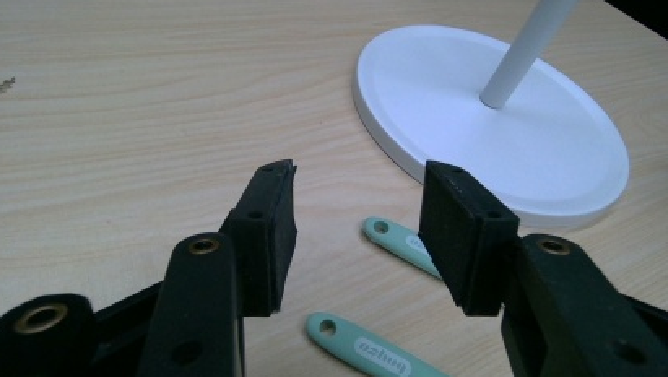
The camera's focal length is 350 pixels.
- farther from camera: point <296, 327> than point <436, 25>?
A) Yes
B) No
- B
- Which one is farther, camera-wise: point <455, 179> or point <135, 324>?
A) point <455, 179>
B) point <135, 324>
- A
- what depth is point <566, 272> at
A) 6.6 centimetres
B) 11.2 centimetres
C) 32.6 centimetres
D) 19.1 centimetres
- A
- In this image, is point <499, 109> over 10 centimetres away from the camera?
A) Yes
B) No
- A
